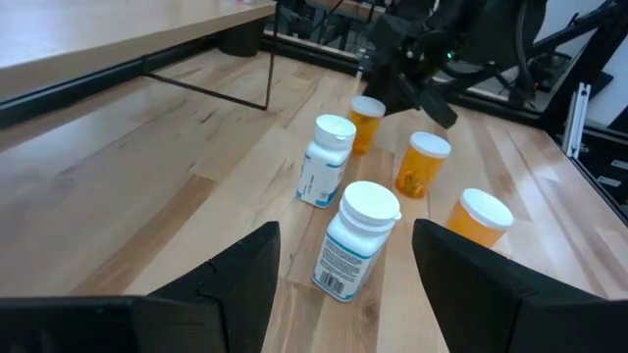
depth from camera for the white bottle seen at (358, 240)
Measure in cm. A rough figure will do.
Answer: about 21 centimeters
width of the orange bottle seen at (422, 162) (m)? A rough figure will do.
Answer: about 0.04 meters
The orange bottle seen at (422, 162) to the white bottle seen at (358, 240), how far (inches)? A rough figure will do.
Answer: about 7 inches
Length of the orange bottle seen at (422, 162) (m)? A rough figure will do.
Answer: about 0.08 meters
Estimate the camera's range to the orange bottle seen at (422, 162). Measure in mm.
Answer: about 347 millimeters
